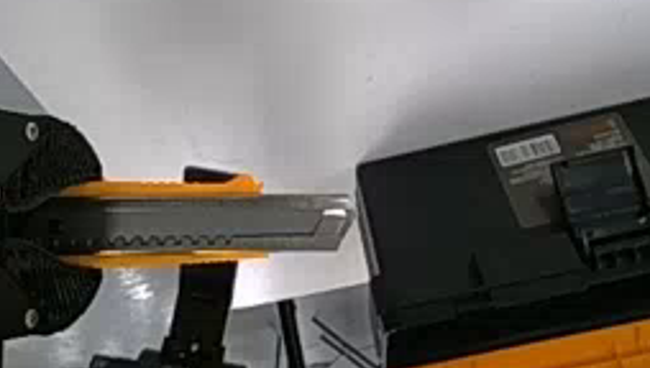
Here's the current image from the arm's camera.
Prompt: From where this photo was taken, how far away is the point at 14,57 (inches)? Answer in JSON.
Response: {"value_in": 11.7}

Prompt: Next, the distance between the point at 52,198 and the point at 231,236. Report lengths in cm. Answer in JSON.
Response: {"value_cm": 6.0}

